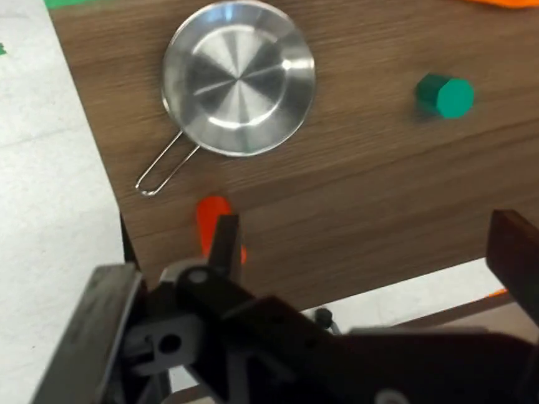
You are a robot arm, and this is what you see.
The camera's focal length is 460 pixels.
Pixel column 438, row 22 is 0.000 m above the work surface.
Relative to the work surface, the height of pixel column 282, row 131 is 0.017 m.
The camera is 0.424 m above the work surface.
